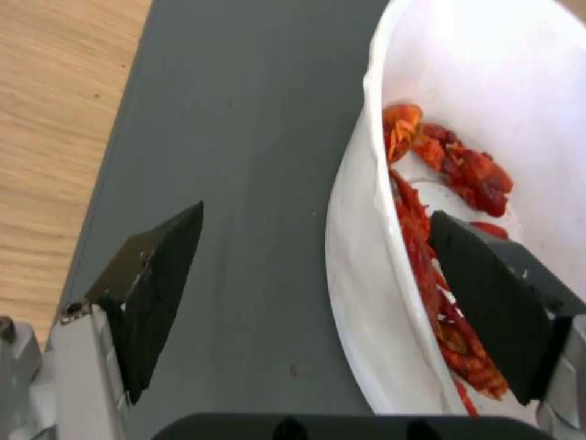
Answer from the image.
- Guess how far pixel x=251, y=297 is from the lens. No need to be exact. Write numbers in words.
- One hundred eighty-one millimetres
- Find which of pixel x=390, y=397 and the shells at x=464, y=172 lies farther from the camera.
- The shells at x=464, y=172
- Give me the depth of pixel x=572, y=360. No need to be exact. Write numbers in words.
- Seventy millimetres
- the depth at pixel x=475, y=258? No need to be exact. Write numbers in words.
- One hundred one millimetres
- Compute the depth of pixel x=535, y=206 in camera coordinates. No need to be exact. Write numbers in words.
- Two hundred twenty-four millimetres
